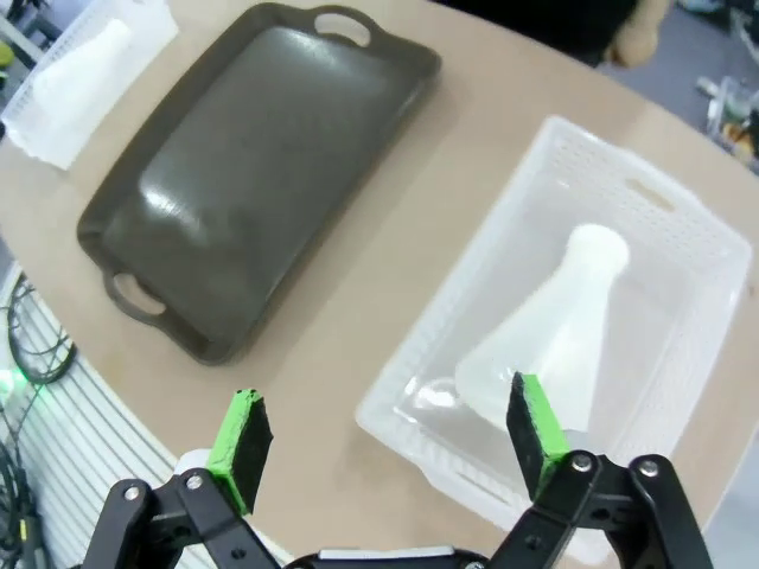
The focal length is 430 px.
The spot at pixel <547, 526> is 28 cm above the tabletop.
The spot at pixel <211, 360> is 3 cm above the tabletop.
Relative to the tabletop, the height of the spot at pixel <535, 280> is 0 cm.
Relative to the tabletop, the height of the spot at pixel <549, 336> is 7 cm.
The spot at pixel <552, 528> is 28 cm above the tabletop.
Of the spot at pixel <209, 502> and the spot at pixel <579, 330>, the spot at pixel <579, 330> is lower.
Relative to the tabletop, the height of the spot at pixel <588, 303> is 6 cm.
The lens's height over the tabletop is 37 cm.
